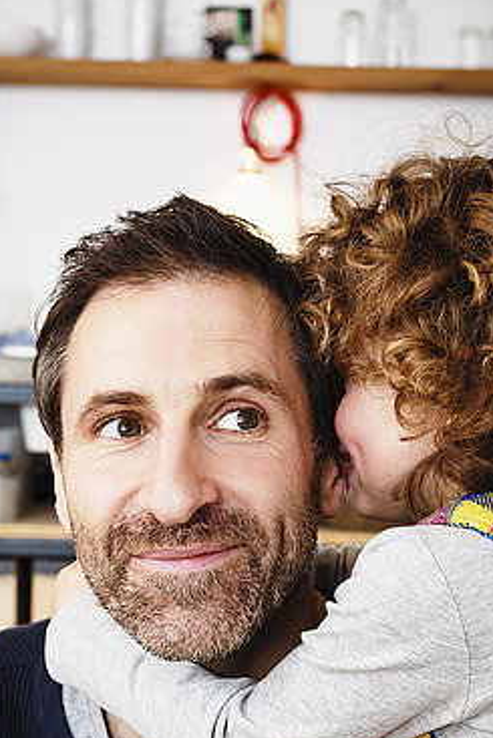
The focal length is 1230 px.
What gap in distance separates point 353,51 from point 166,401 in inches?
115

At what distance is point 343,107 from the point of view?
4106 millimetres

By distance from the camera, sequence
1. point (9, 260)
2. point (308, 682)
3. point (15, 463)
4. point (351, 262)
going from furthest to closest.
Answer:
point (9, 260), point (15, 463), point (351, 262), point (308, 682)

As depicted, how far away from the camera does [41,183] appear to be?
4.10m

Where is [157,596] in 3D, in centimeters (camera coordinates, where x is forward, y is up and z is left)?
(123, -23, 9)

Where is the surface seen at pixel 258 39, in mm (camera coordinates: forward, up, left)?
(4050, 1067, -38)

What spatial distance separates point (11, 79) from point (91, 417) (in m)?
2.95

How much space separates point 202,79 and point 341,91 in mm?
473

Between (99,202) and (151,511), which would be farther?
(99,202)

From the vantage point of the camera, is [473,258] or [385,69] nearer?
[473,258]

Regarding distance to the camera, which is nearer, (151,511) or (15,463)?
(151,511)

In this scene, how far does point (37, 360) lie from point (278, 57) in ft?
8.91

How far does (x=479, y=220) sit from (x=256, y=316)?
25 centimetres

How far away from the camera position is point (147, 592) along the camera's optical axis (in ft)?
4.05

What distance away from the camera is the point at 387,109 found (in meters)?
4.08

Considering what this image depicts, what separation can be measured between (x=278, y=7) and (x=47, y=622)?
3.02 m

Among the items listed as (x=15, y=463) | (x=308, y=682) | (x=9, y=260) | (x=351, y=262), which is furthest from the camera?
(x=9, y=260)

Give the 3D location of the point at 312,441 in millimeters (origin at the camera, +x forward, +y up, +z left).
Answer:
(1338, -79, -72)

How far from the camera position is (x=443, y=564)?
1.09 metres

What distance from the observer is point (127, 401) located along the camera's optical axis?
1.25 m

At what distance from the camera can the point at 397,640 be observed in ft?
3.54

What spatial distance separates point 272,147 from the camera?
13.5ft

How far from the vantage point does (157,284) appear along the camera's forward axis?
4.28 ft
